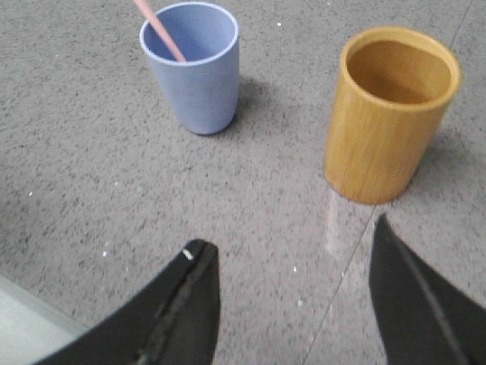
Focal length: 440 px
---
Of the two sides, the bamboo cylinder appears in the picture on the right.
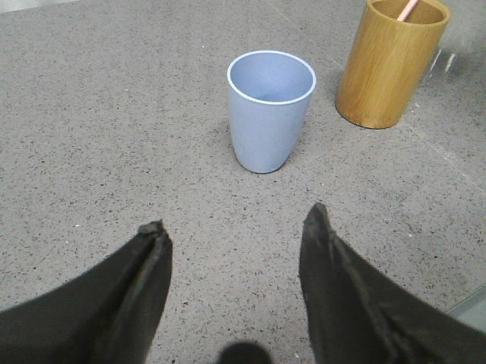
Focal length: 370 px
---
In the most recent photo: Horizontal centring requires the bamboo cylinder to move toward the left.
